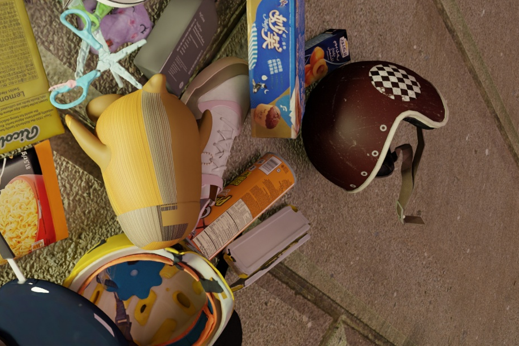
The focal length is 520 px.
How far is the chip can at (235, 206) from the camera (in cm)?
85.3
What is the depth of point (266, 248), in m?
0.873
